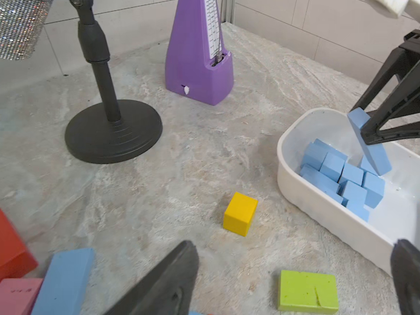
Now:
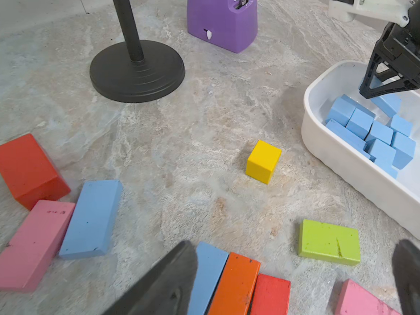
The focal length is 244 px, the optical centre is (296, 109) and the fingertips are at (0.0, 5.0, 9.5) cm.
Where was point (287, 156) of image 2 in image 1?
[264, 204]
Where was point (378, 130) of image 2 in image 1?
[349, 172]
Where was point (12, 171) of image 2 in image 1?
out of view
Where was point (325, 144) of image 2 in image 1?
[299, 191]
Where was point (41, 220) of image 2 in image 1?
[4, 301]
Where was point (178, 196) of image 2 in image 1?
[153, 259]
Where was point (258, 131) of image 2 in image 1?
[235, 182]
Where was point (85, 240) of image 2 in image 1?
out of view
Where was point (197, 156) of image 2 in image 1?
[174, 214]
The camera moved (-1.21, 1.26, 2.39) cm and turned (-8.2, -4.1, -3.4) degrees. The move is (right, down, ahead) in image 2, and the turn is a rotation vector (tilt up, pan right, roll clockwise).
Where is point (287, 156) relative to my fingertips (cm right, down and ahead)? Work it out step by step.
In image 1: (264, 204)
Lens distortion: small, but non-square pixels can throw off triangulation
Depth by eye ≈ 30.5 cm
Right of the camera ≈ -1.2 cm
Down from the camera ≈ 5.5 cm
From the fingertips = (right, down, depth) − fingertips = (-1.2, 5.5, 30.5) − (0.0, 5.0, 9.5) = (-1.2, 0.5, 21.0) cm
Between the fingers? no
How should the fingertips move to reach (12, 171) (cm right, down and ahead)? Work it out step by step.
In image 1: out of view, so can't triangulate
Depth by eye ≈ 20.3 cm
Right of the camera ≈ -23.8 cm
Down from the camera ≈ 4.8 cm
From the fingertips = (right, down, depth) − fingertips = (-23.8, 4.8, 20.3) − (0.0, 5.0, 9.5) = (-23.8, -0.2, 10.8) cm
Between the fingers? no
